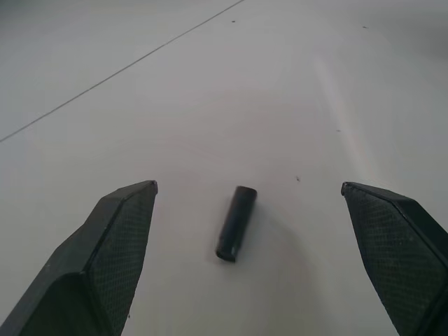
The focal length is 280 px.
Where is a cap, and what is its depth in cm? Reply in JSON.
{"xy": [236, 222], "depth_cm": 11.6}
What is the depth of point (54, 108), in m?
0.186
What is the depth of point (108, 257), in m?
0.063
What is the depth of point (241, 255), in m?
0.115
